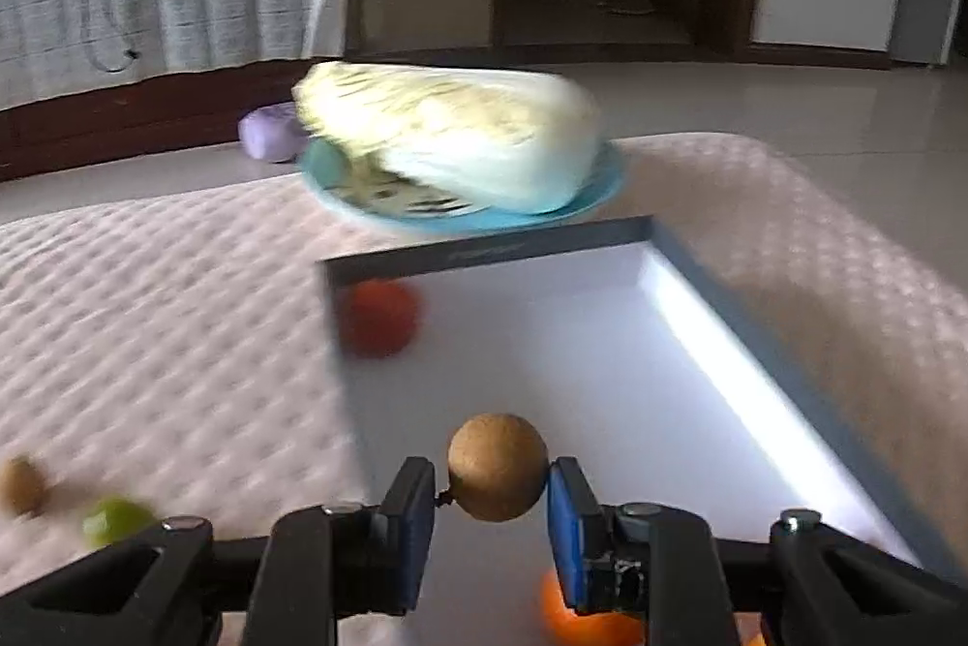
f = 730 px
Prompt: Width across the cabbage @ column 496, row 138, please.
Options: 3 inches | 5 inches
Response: 3 inches

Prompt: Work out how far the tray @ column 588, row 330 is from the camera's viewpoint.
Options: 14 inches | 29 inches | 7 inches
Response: 14 inches

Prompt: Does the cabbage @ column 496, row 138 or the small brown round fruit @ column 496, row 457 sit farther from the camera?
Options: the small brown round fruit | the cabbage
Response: the cabbage

